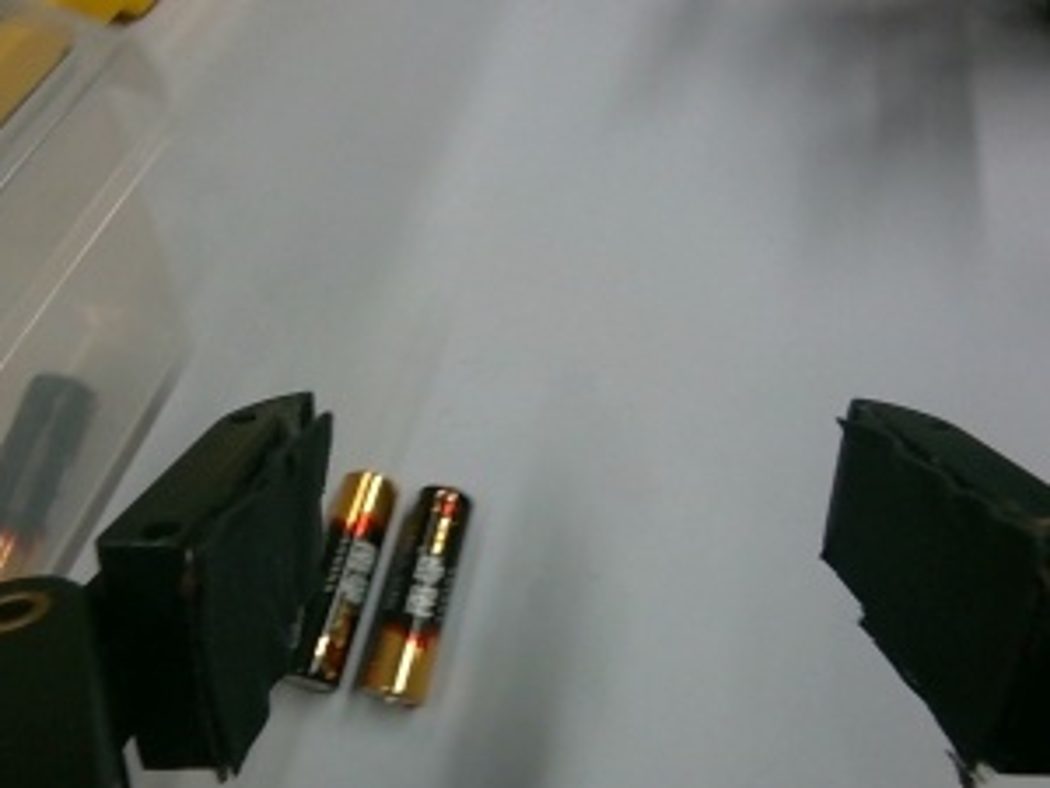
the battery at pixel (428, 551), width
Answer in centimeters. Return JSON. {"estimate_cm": 1.4}
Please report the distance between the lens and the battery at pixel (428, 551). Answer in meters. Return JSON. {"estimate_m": 0.172}
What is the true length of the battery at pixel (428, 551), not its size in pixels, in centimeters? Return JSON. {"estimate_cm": 4.9}
